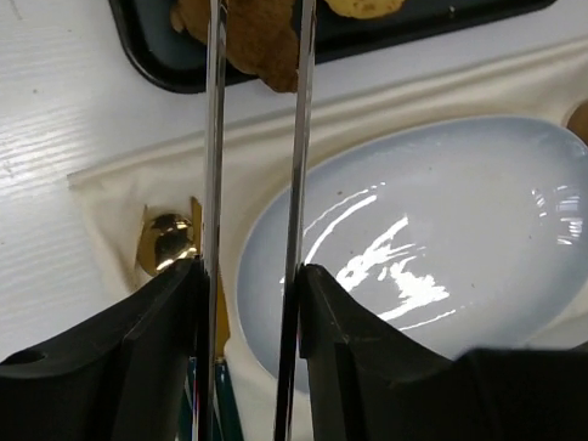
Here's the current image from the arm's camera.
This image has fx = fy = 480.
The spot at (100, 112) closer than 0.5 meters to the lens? yep
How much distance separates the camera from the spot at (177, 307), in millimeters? 121 millimeters
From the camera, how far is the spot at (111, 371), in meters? 0.072 meters
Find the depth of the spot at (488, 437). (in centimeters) 3.3 centimeters
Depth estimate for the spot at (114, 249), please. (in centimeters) 28.7 centimeters
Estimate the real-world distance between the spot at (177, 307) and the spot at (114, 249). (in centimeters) 18.4 centimeters
